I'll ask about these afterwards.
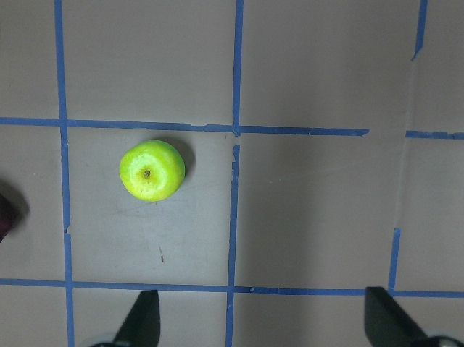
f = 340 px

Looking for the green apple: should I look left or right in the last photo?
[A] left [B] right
[A]
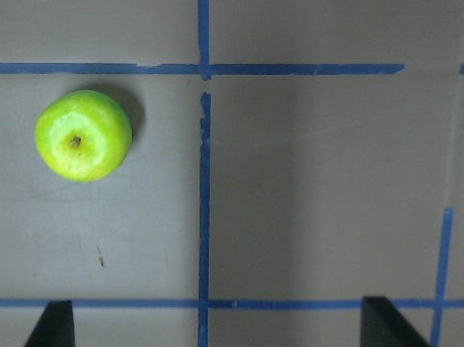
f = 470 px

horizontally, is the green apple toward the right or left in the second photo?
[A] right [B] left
[B]
